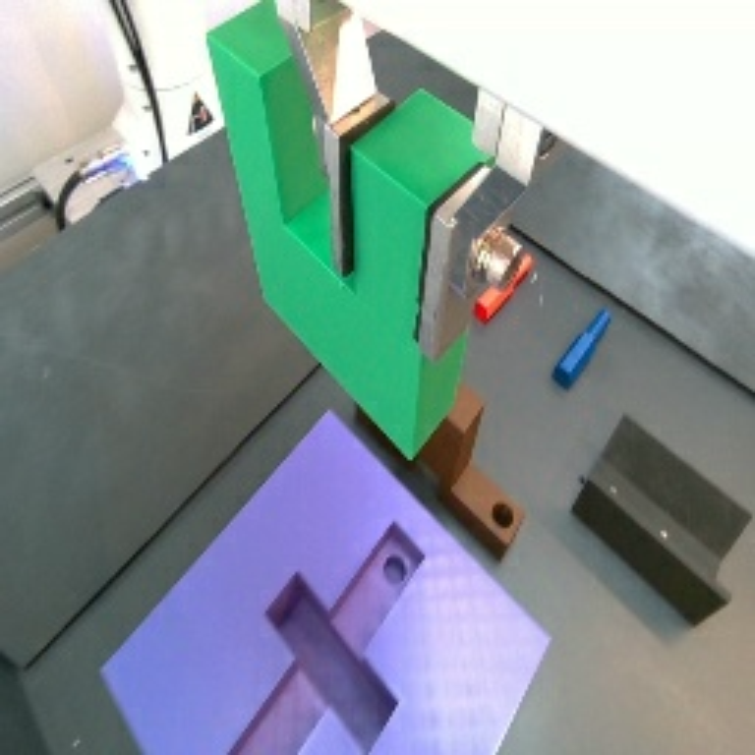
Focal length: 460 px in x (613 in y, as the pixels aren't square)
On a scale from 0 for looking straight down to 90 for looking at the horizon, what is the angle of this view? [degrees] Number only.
38
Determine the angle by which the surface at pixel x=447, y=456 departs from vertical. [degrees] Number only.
1
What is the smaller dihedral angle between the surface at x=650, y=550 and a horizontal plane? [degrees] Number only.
89
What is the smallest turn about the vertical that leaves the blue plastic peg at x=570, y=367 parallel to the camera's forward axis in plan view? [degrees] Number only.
44
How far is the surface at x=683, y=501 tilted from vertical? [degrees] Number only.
39
